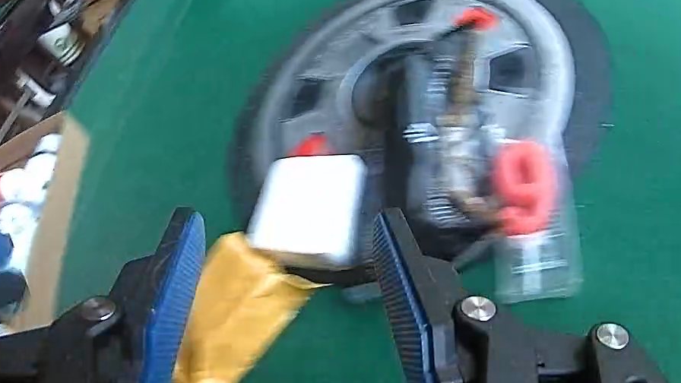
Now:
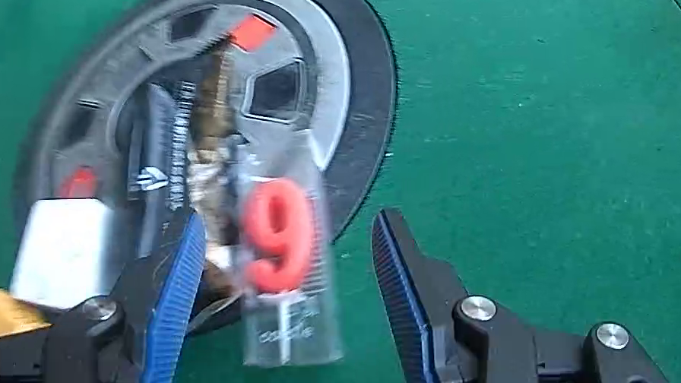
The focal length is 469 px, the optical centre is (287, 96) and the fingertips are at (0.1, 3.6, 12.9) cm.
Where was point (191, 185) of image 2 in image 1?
[442, 145]
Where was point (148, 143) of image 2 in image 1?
[411, 103]
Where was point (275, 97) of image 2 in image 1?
[505, 76]
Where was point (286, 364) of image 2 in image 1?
[529, 296]
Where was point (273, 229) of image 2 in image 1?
[523, 182]
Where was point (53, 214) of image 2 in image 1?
[299, 168]
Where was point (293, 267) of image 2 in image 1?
[541, 213]
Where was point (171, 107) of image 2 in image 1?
[427, 76]
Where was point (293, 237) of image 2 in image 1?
[541, 188]
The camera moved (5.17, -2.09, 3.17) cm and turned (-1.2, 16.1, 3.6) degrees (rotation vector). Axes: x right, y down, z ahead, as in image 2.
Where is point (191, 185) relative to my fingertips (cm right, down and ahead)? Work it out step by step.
In image 1: (442, 145)
Lens distortion: too large to triangulate
Depth: about 16.9 cm
Right of the camera = (x - centre x) * depth / focal length = (191 - 287) * 16.9 / 469 = -3.5 cm
Down from the camera = (y - centre y) * depth / focal length = (185 - 96) * 16.9 / 469 = 3.2 cm
Offset = (right, down, depth) - fingertips = (-3.5, 3.2, 16.9) - (0.1, 3.6, 12.9) = (-3.6, -0.4, 4.0) cm
Would the fingertips close on that exact spot? no
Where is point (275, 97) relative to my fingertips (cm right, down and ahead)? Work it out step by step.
In image 1: (505, 76)
Lens distortion: too large to triangulate
Depth: about 21.8 cm
Right of the camera = (x - centre x) * depth / focal length = (275 - 287) * 21.8 / 469 = -0.6 cm
Down from the camera = (y - centre y) * depth / focal length = (97 - 96) * 21.8 / 469 = 0.0 cm
Offset = (right, down, depth) - fingertips = (-0.6, 0.0, 21.8) - (0.1, 3.6, 12.9) = (-0.7, -3.6, 8.9) cm
Would the fingertips close on that exact spot? no
